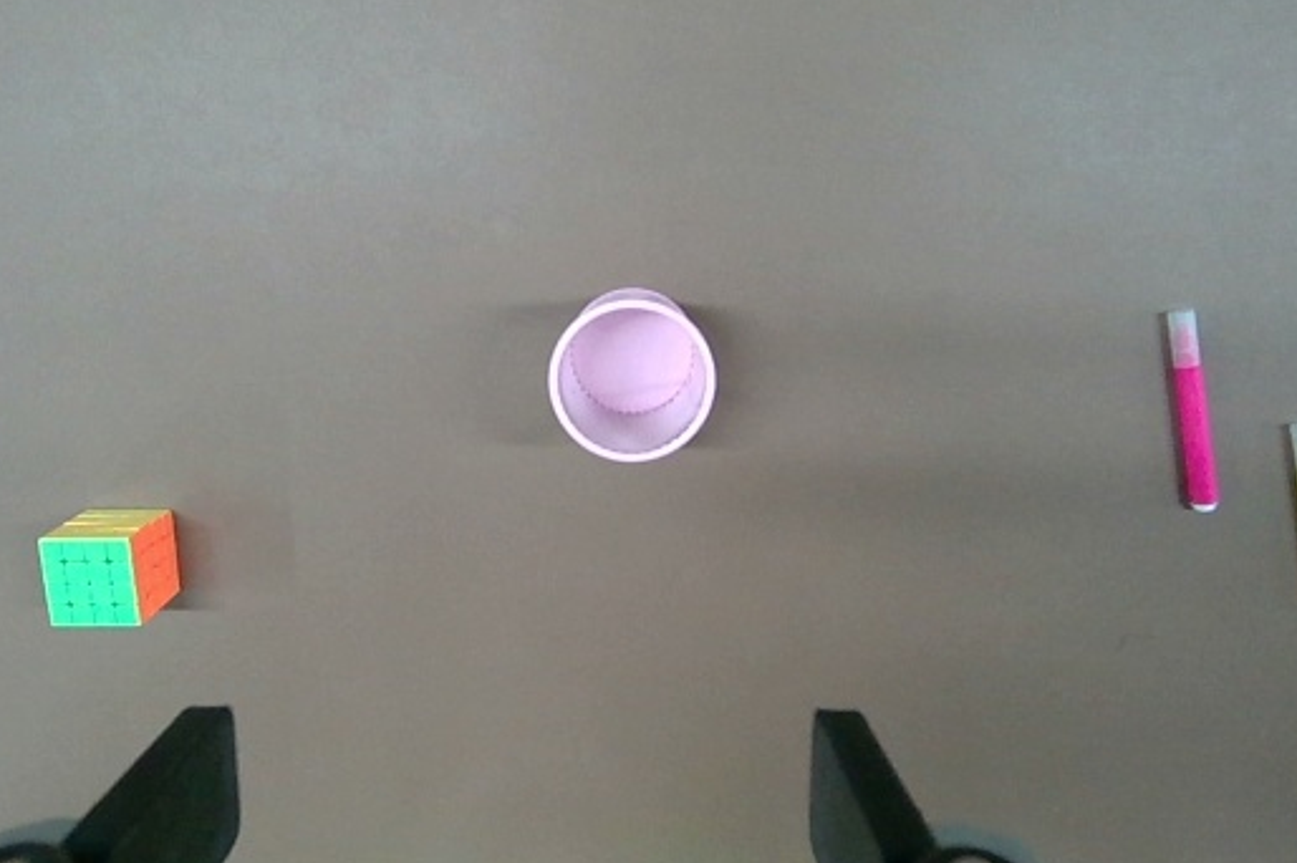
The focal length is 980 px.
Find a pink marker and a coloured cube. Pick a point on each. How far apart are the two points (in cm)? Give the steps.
Pink marker: pixel (1179, 324), depth ≈ 60.4 cm
Coloured cube: pixel (109, 569), depth ≈ 61.1 cm
Offset across the image ≈ 68.6 cm
Depth offset = 61.1 − 60.4 = 0.7 cm
Total distance = √(offset across the image² + depth offset²) = √(68.6² + 0.7²) = 68.6 cm
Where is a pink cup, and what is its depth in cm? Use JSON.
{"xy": [632, 367], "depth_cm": 62.3}
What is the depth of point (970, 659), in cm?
65.9
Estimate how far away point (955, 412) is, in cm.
62.5
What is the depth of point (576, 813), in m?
0.70
